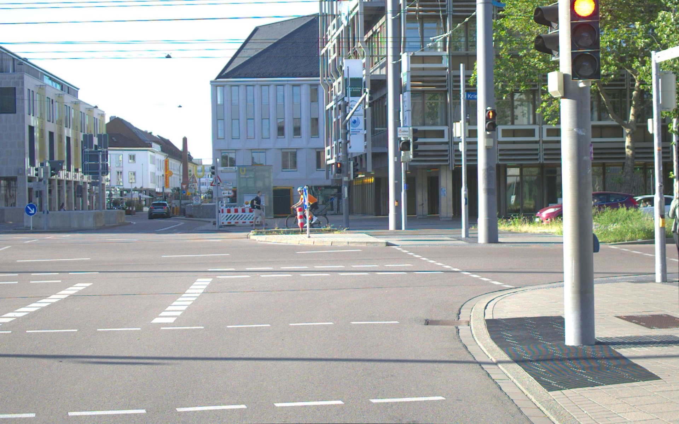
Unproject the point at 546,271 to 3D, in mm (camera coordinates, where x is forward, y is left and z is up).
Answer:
(21934, -3788, -1139)

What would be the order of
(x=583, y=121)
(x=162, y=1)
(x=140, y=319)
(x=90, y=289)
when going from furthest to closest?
(x=583, y=121), (x=162, y=1), (x=90, y=289), (x=140, y=319)

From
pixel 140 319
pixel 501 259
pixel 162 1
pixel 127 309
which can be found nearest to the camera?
pixel 140 319

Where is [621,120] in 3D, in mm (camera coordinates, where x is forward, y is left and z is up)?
(66582, -15637, 4760)

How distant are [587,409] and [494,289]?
389 inches

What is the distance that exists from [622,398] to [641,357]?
2.12 metres

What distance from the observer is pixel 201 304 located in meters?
15.9

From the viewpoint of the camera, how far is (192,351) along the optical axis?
37.3ft

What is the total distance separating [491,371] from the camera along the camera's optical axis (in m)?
10.3

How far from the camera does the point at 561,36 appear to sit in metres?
61.9

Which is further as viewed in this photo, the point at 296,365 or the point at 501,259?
the point at 501,259

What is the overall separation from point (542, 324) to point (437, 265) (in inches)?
382

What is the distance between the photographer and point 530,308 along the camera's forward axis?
1502 centimetres

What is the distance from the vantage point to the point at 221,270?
2222cm

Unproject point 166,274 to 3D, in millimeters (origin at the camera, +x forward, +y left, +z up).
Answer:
(21184, 2980, -1162)

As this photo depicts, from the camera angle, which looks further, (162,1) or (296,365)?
(162,1)

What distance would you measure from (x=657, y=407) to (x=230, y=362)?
3896 mm

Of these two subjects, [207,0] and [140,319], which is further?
[207,0]

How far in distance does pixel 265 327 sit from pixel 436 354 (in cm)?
259

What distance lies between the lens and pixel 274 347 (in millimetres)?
11608

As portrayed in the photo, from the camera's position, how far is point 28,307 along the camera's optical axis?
15.6m

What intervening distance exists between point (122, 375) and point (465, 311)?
614cm

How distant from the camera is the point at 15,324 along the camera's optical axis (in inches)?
532
